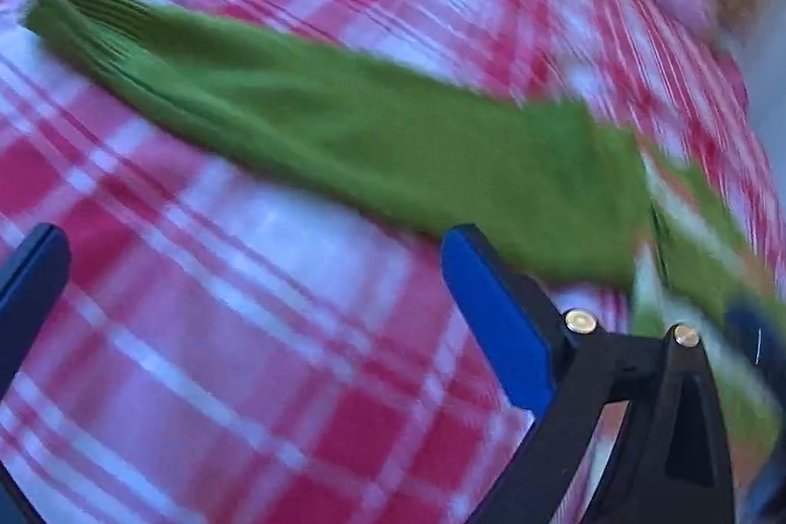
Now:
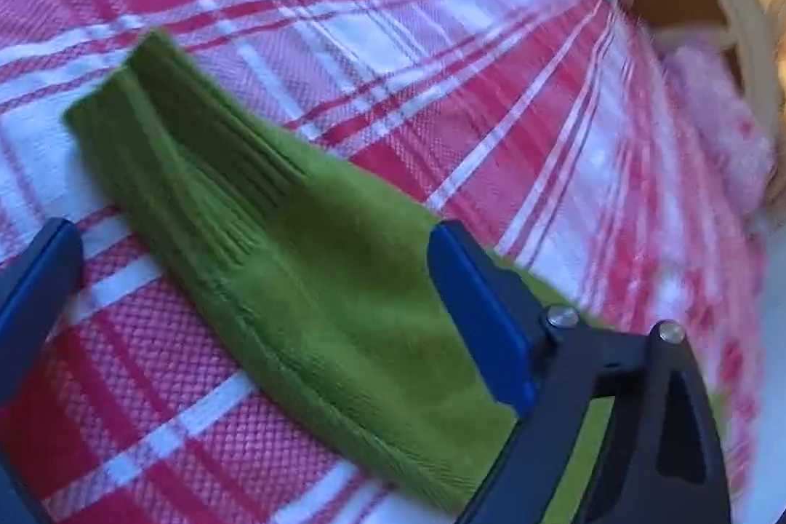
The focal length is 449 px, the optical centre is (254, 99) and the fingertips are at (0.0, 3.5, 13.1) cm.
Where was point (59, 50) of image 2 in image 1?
[13, 3]
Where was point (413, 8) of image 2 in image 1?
out of view
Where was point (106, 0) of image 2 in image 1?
out of view
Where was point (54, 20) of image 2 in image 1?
out of view
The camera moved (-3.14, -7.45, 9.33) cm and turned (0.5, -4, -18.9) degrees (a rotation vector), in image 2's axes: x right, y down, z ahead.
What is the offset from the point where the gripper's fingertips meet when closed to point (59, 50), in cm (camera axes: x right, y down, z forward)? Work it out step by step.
In image 1: (13, 3)
Lens distortion: too large to triangulate
Depth ≈ 14.0 cm
Right of the camera ≈ -6.5 cm
Down from the camera ≈ -1.7 cm
Offset = (right, down, depth) − fingertips = (-6.5, -1.7, 14.0) − (0.0, 3.5, 13.1) = (-6.5, -5.2, 0.9) cm
Would the fingertips close on that exact spot? no
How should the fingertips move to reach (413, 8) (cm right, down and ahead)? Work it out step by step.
In image 1: out of view, so can't triangulate
Depth ≈ 27.5 cm
Right of the camera ≈ 10.3 cm
Down from the camera ≈ -6.0 cm
Offset = (right, down, depth) − fingertips = (10.3, -6.0, 27.5) − (0.0, 3.5, 13.1) = (10.3, -9.5, 14.4) cm
Would the fingertips close on that exact spot? no
